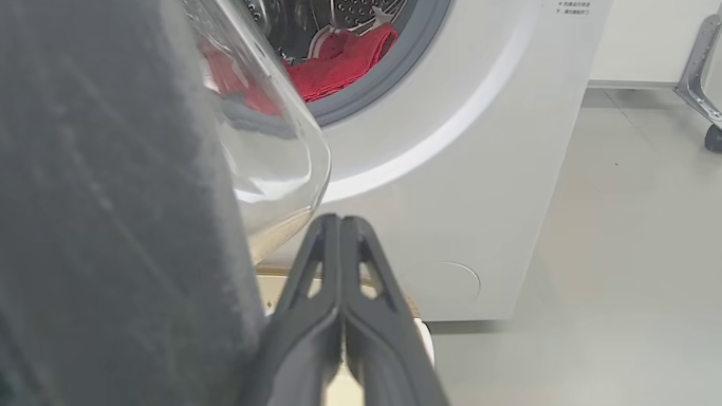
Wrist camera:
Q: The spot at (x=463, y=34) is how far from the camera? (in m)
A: Close to 0.415 m.
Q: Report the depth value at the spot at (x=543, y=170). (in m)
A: Roughly 0.492 m from the viewpoint.
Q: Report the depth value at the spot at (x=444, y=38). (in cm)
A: Roughly 41.8 cm.
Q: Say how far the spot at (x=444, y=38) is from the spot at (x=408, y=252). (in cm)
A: Just about 23.5 cm.
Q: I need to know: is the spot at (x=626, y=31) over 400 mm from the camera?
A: Yes
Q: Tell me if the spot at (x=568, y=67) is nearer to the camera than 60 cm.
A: Yes
